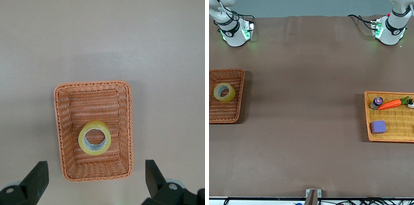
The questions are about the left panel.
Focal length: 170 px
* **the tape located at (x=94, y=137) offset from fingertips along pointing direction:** 0.429 meters
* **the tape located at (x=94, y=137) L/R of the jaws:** left
